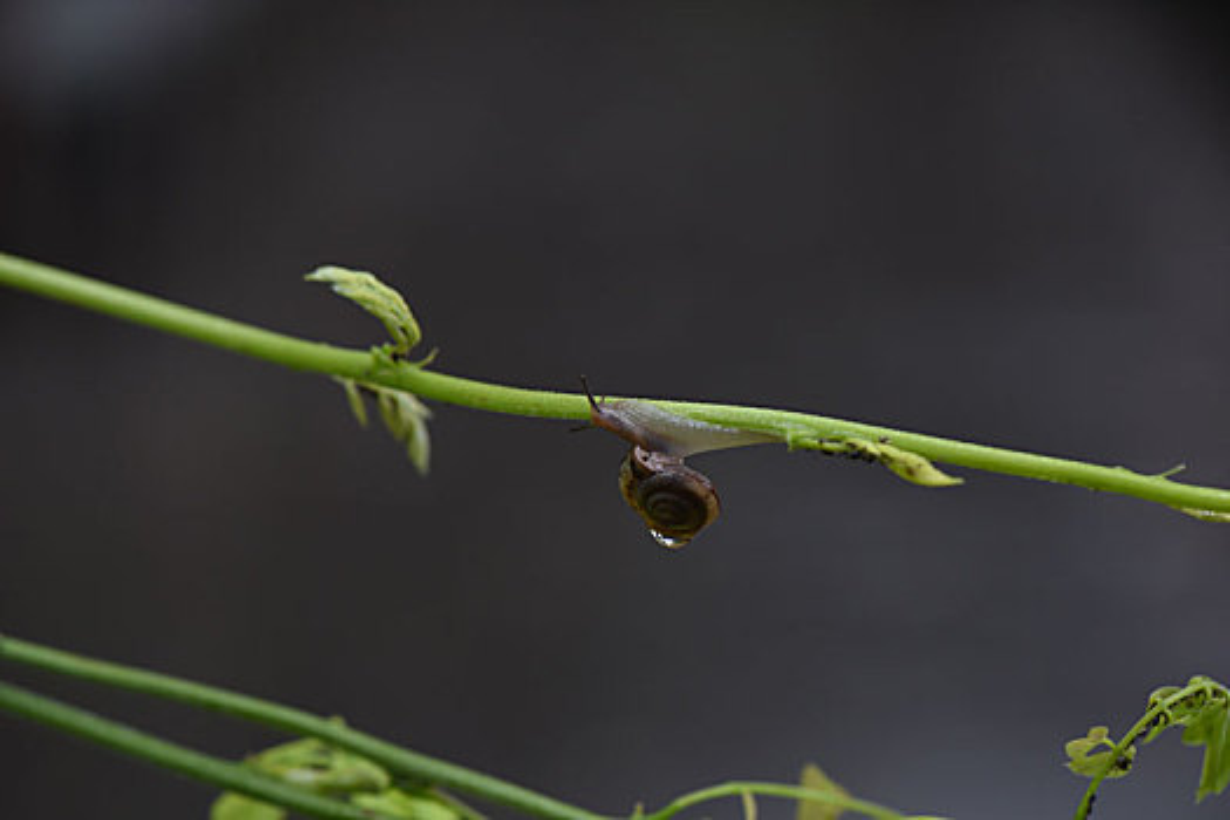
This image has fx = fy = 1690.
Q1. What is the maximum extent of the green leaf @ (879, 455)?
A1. 0.7 inches

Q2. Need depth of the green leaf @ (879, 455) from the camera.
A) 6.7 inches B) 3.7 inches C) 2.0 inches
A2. A

